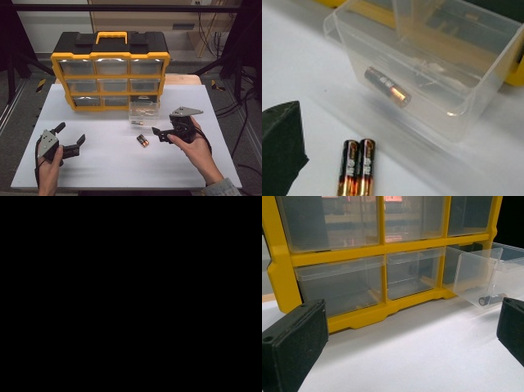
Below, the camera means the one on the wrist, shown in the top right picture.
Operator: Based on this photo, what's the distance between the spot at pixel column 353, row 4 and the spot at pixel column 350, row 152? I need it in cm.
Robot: 12.0
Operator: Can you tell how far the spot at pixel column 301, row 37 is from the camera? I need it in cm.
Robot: 33.6
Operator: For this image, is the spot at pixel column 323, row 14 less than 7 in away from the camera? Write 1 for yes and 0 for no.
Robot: 0
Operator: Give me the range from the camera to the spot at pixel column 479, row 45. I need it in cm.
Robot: 21.4
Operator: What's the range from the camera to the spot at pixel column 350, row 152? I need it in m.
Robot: 0.225
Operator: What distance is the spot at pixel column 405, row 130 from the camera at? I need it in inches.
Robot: 9.7
